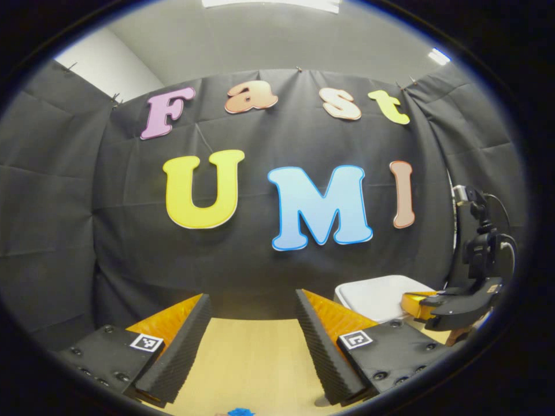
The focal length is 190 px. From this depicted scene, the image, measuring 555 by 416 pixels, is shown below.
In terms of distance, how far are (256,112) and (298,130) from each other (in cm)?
19.4

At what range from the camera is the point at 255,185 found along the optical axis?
0.665 metres

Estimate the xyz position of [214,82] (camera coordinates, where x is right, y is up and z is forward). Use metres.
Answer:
(-0.290, 0.739, 0.706)

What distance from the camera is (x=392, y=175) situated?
0.706m

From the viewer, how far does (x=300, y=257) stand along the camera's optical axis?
0.664 m

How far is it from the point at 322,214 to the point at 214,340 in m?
0.667

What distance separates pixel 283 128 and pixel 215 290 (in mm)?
790

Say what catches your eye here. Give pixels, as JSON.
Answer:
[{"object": "lid", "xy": [378, 294]}]

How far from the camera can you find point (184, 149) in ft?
2.151

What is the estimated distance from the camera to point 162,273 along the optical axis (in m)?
0.624

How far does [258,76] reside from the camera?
28.37 inches

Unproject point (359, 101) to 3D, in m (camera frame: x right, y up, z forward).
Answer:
(0.435, 0.603, 0.722)

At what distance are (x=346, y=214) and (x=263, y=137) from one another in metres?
0.460

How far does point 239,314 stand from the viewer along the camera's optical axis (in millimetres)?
642

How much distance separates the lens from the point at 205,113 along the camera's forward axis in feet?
2.203
